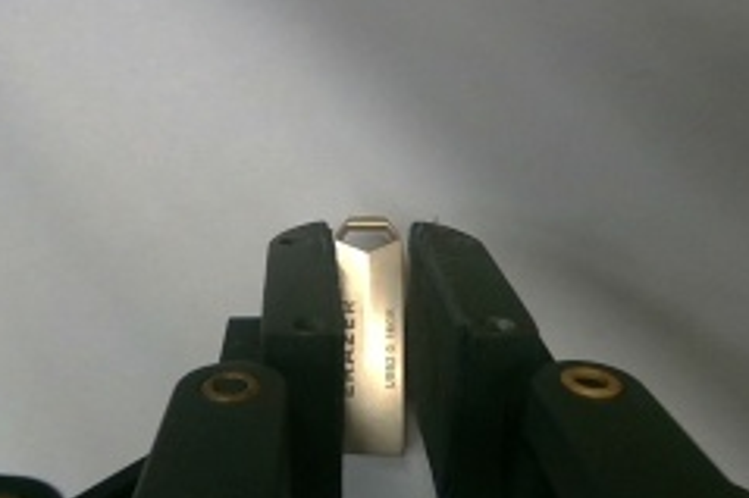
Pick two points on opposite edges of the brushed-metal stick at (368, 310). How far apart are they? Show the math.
True size ≈ 3.5 cm
Opposite edges: (367, 217), (372, 452)
Apparent size = √((372 − 367)² + (452 − 217)²) = 235 px
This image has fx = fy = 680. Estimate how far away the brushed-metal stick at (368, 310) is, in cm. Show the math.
Distance = focal length × true size / apparent size = 680 × 3.5 / 235 = 10.1 cm
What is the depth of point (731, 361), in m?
0.10
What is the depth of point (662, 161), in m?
0.10
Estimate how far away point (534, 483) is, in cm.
7.5
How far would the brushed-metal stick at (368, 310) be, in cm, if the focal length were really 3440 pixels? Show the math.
Distance = focal length × true size / apparent size = 3440 × 3.5 / 235 = 51.2 cm
